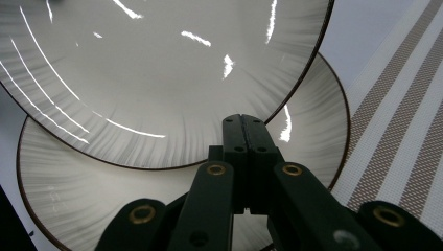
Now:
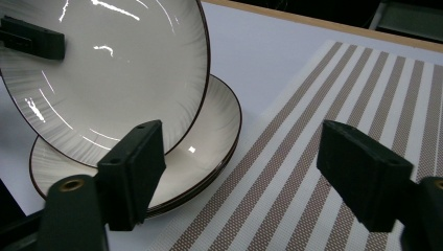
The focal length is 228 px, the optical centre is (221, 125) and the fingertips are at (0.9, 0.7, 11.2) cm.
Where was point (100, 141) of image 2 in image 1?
[119, 119]
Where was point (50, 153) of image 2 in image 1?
[47, 139]
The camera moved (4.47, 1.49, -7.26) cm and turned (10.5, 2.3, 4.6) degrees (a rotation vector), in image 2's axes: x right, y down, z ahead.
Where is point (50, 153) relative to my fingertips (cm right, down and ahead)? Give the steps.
In image 1: (47, 139)
Lens distortion: small
Without the rotation = (47, 139) rotated by (-10.5, -2.3, -4.6) degrees = (29, 199)
Parallax in y = 199 - 153 = 46 px
Pixels from centre = 199 - 125 = 74 px
Depth = (focal length * move down - pixels from centre * move ahead) / parallax = (228 * 1.49 - 74 * (-7.26)) / 46 = (339.72 - (-537.24)) / 46 = 876.96 / 46 = 19.1 cm
Right of the camera: about -14.5 cm
Down from the camera: about 2.4 cm
Offset = (right, down, depth) - fingertips = (-14.5, 2.4, 19.1) - (0.9, 0.7, 11.2) = (-15.4, 1.7, 7.9) cm
Is that point where the fingertips would close? no
